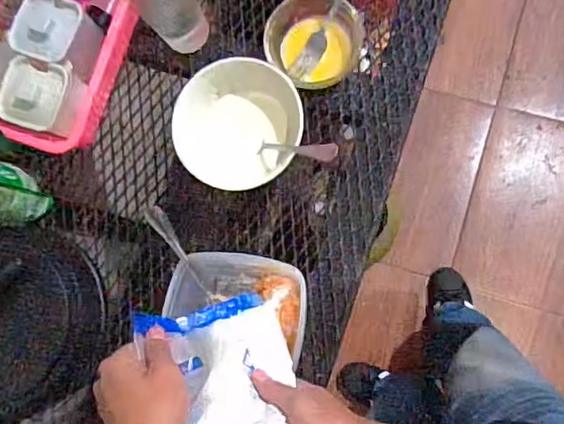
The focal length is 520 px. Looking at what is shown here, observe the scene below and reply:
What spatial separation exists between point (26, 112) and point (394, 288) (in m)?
0.980

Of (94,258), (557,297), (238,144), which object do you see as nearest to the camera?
(238,144)

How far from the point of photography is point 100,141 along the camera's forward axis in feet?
2.362

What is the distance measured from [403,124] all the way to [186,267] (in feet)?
1.058

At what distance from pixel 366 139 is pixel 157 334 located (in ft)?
1.138

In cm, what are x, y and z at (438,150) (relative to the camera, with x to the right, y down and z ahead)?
(42.7, -16.6, 138.9)

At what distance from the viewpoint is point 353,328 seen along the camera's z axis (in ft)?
4.433

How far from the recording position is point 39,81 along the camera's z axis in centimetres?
64.7

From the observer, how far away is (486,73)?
1.386 metres

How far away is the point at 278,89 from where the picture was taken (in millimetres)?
646

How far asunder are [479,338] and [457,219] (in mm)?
572

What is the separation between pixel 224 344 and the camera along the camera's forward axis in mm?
512

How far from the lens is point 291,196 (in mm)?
658

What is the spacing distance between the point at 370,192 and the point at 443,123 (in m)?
0.852

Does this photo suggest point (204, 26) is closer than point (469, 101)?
Yes

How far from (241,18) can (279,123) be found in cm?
17.2

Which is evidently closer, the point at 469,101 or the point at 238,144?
the point at 238,144

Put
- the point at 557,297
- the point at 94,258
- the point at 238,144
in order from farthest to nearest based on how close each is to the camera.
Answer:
the point at 557,297 → the point at 94,258 → the point at 238,144

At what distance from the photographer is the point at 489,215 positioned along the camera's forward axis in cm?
134.3

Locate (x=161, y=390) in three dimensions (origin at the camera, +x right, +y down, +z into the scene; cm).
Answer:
(-9.7, 14.4, 41.8)

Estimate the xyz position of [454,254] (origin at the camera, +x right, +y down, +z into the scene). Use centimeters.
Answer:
(46.0, 11.2, 134.5)

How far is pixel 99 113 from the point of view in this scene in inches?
28.22

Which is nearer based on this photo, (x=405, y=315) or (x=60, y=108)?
(x=60, y=108)
